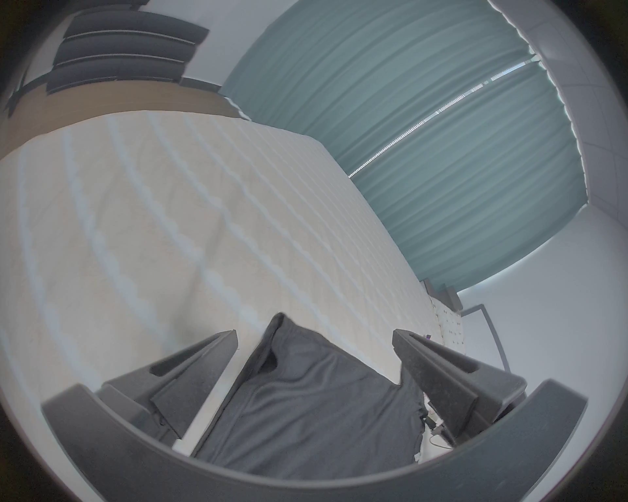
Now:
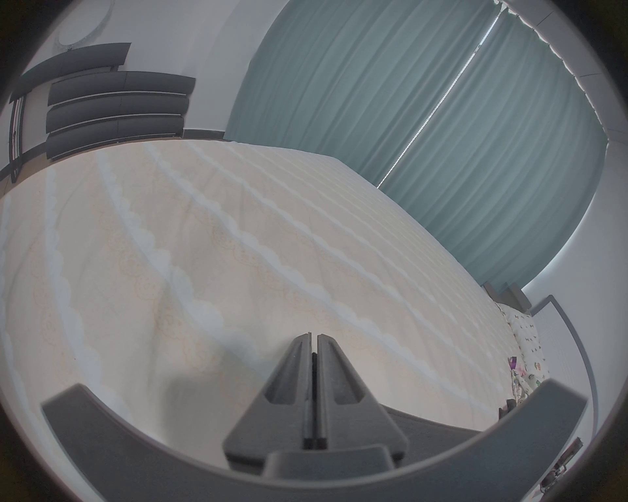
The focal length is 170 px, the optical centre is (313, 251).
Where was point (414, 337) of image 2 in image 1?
[336, 273]
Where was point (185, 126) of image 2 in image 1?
[185, 74]
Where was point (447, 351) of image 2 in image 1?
[359, 292]
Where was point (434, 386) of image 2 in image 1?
[343, 302]
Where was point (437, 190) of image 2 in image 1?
[402, 191]
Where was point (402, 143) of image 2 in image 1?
[383, 142]
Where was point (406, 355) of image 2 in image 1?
[328, 277]
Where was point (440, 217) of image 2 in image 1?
[399, 214]
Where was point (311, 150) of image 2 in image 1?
[300, 125]
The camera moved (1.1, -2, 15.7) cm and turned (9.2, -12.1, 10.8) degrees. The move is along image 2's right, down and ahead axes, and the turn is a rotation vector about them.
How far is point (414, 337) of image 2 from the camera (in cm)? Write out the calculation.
In image 1: (336, 273)
Lens distortion: too large to triangulate
Estimated depth ≈ 17.6 cm
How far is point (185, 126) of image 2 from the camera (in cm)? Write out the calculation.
In image 1: (185, 74)
Lens distortion: too large to triangulate
Estimated depth ≈ 118.5 cm
